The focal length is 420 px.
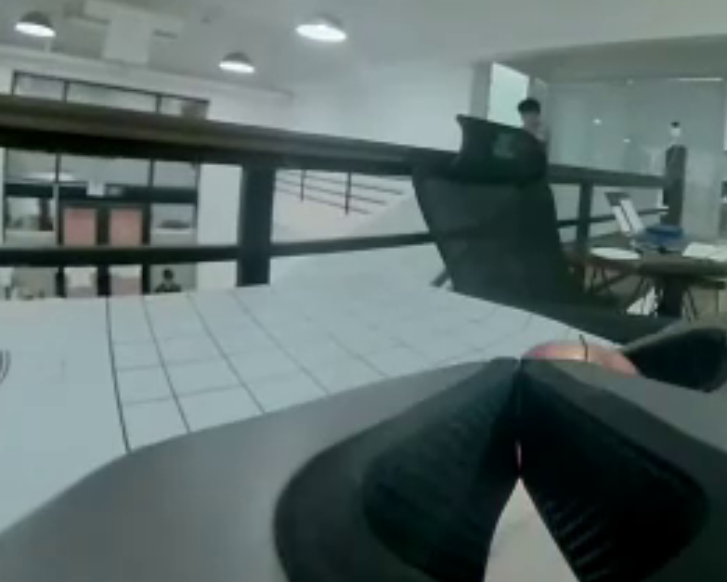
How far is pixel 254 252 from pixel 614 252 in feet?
3.379

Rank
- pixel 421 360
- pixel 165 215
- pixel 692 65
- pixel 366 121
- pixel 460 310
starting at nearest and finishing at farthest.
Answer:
1. pixel 421 360
2. pixel 460 310
3. pixel 692 65
4. pixel 366 121
5. pixel 165 215

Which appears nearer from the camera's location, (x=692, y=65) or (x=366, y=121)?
(x=692, y=65)

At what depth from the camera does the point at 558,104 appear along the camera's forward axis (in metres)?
4.360

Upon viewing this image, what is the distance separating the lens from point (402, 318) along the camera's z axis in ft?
2.172

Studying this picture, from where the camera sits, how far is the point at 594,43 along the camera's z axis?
8.419 feet

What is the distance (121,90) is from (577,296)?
6028 mm

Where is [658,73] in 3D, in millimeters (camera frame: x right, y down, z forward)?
(3014, -2165, 3213)

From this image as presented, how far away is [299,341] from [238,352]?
7.8 cm

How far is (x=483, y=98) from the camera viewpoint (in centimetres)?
383.5

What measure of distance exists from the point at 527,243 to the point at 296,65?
223.70 inches

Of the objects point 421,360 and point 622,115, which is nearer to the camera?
point 421,360

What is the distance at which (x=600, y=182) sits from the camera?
1.628 meters

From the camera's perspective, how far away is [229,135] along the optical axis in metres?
0.745

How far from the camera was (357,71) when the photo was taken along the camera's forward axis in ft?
16.032

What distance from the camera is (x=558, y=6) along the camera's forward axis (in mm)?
2711

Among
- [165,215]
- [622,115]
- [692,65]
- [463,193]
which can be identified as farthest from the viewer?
[165,215]

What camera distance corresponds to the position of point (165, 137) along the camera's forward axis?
692 millimetres

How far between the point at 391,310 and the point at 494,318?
163 millimetres

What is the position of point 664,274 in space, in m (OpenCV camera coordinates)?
(0.772, 0.001, 0.933)

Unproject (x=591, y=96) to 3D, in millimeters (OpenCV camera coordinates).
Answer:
(2588, -2198, 3995)

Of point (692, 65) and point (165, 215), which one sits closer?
point (692, 65)

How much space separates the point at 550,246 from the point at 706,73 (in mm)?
3944
